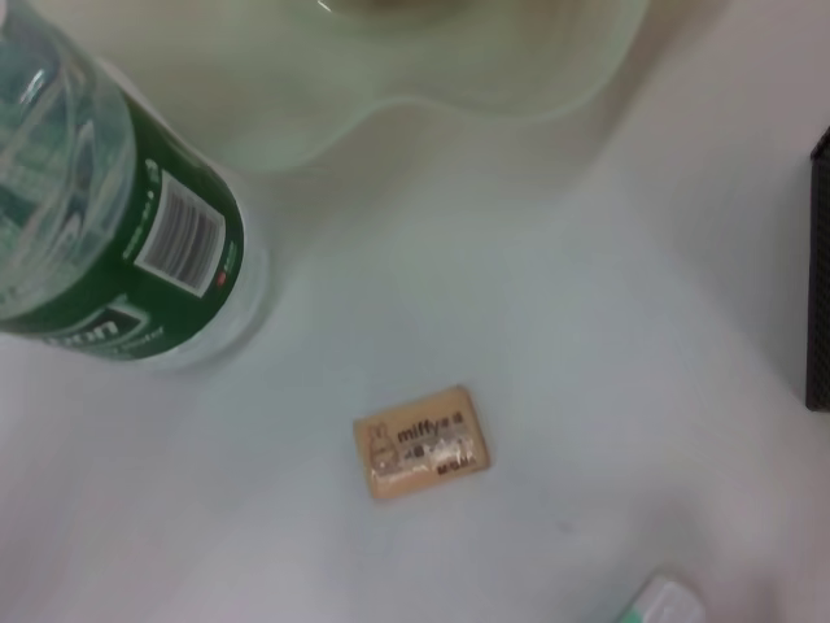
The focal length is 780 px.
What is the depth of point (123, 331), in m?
0.173
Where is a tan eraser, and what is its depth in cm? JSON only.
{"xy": [422, 444], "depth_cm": 20.2}
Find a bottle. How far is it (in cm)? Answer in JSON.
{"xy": [134, 260], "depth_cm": 15.8}
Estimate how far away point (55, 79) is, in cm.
13.3
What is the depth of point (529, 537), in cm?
20.3
